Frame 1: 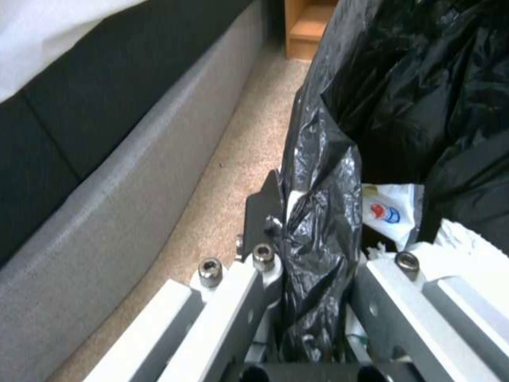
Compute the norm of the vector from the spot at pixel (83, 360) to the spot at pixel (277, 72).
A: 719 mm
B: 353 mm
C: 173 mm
A: 719 mm
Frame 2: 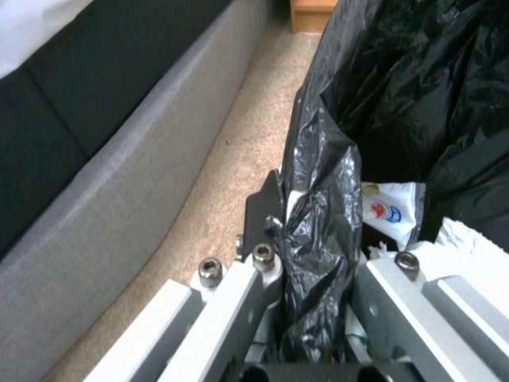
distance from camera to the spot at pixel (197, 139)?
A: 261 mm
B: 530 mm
B: 530 mm
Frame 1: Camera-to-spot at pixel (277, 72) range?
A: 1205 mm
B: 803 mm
B: 803 mm
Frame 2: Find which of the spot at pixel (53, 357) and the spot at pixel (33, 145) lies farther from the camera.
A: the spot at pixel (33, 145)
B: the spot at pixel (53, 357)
B: the spot at pixel (53, 357)
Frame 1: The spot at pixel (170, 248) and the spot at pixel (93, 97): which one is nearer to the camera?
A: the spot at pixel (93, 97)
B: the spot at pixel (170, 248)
A: the spot at pixel (93, 97)
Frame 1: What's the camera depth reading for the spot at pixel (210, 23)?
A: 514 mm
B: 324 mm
A: 514 mm
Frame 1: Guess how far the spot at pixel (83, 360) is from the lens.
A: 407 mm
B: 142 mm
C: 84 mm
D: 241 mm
A: 407 mm
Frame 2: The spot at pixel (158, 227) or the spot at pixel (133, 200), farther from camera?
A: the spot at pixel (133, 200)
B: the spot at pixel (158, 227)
B: the spot at pixel (158, 227)
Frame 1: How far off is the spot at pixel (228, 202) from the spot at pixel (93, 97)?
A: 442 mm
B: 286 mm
B: 286 mm
